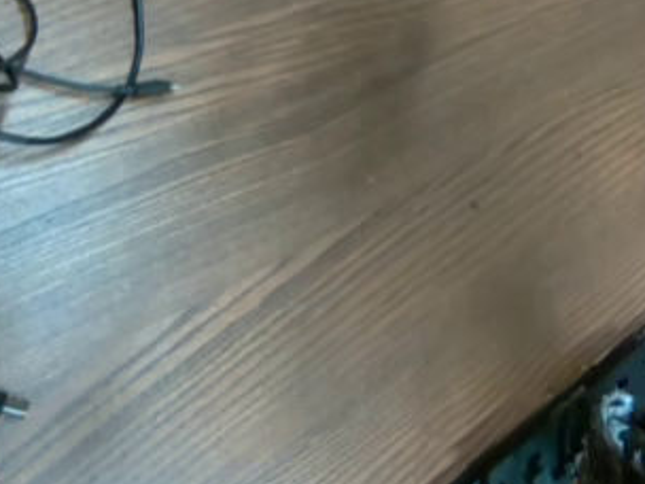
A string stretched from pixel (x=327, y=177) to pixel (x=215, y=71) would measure 11.0 cm.
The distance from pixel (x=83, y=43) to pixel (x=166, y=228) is 12.9 cm.
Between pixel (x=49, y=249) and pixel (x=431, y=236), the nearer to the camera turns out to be pixel (x=49, y=249).
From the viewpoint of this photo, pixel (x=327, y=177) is 49.9 cm away.
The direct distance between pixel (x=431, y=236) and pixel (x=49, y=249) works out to 27.9 cm.
